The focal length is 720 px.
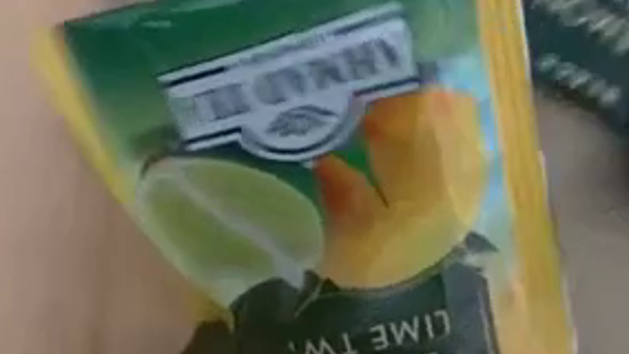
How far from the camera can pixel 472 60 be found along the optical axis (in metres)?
0.102

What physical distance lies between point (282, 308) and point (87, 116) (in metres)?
0.039

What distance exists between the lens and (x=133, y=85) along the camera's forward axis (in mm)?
95

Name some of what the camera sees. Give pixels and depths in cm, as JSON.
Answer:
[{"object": "yellow-green square lemon-lime tea sachet", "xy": [348, 209], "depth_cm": 10.3}]

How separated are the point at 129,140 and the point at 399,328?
0.048 m

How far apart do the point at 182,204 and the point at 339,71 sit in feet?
0.091

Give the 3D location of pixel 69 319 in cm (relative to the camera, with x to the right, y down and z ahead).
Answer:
(-3.7, 2.2, 10.5)

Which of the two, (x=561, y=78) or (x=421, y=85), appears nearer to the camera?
(x=421, y=85)

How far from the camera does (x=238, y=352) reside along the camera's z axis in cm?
9.2

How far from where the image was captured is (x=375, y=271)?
10.6cm

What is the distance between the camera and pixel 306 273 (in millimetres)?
104

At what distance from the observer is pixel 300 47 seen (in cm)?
9.6

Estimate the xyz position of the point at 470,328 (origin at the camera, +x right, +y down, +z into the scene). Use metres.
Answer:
(0.022, 0.022, 0.111)

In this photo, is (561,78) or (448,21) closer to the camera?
(448,21)

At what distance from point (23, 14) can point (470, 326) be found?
0.274 feet

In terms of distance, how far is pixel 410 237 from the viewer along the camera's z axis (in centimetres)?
10.5

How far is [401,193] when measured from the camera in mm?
103
